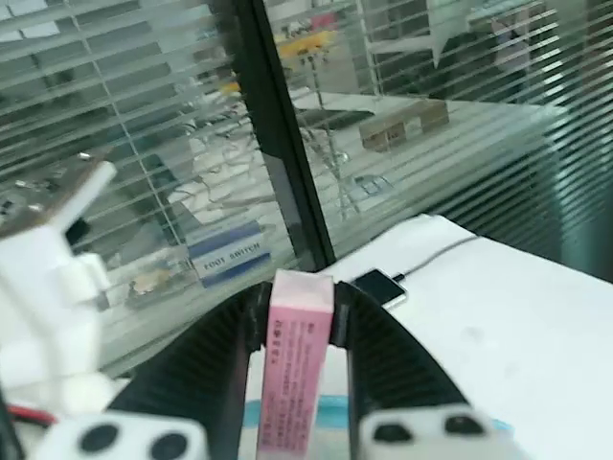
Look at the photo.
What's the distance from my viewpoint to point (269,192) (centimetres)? 59.3
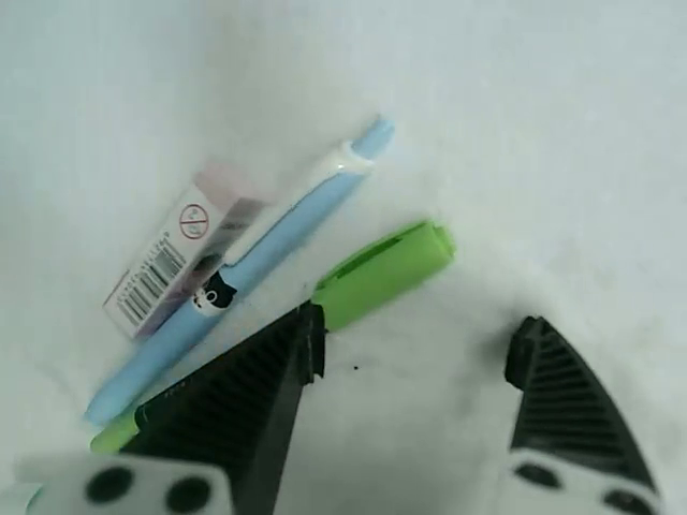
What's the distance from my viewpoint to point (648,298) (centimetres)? 11.7
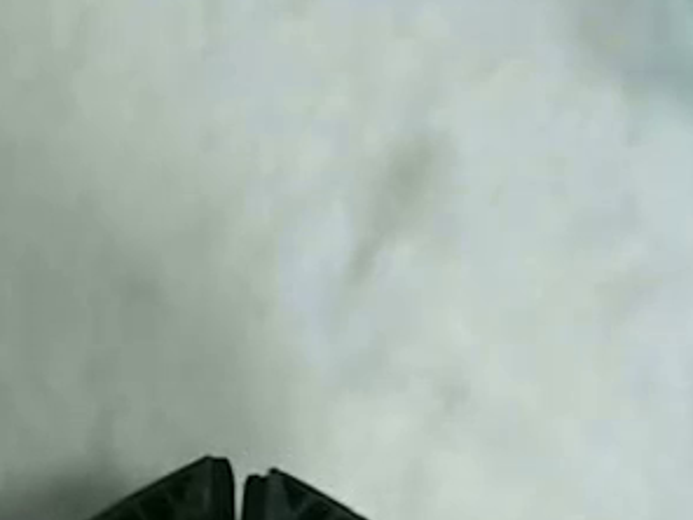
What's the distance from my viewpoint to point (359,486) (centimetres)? 14.7
